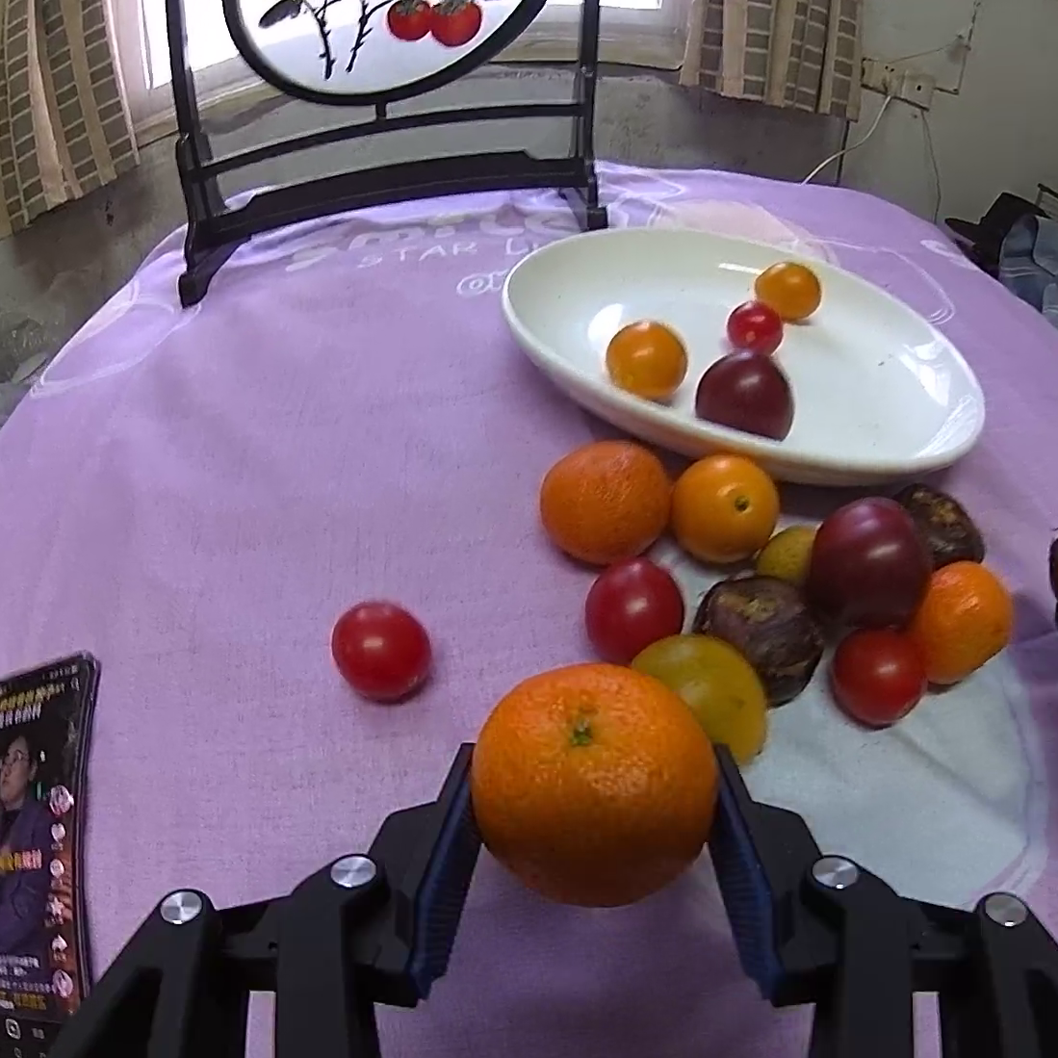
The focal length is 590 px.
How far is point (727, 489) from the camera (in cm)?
18.4
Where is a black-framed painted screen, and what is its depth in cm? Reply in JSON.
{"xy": [389, 126], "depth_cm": 33.9}
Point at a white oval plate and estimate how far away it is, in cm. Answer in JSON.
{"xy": [869, 405], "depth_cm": 27.3}
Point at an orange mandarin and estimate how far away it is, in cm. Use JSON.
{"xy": [593, 782], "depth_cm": 8.9}
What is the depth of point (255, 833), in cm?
14.4
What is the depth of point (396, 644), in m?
0.160
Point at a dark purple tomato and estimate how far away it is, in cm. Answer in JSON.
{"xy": [743, 396], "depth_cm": 20.8}
